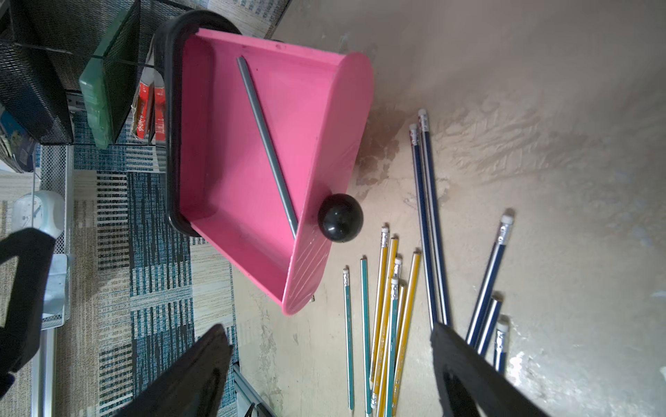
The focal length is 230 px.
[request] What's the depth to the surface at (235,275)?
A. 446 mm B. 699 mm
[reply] B
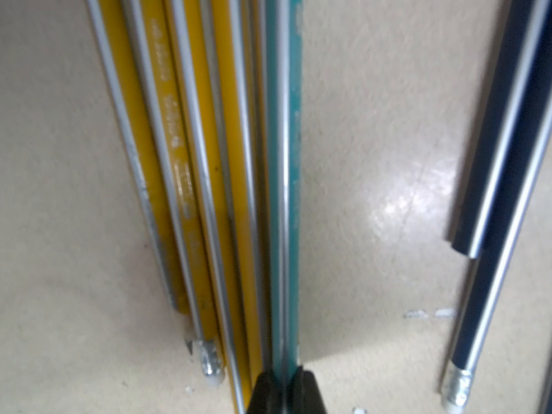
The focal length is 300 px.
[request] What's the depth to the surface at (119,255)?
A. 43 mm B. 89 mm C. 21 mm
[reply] B
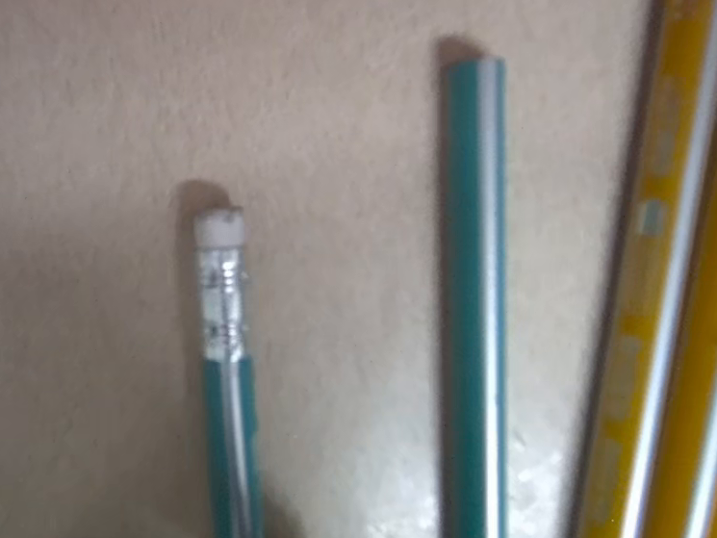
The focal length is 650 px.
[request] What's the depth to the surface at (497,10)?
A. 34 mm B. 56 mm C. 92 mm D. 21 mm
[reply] C
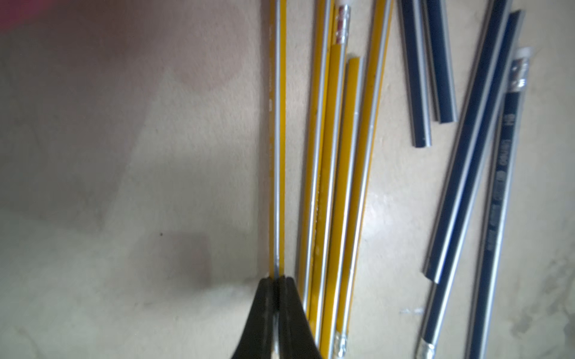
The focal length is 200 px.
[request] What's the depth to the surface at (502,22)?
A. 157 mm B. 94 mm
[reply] B
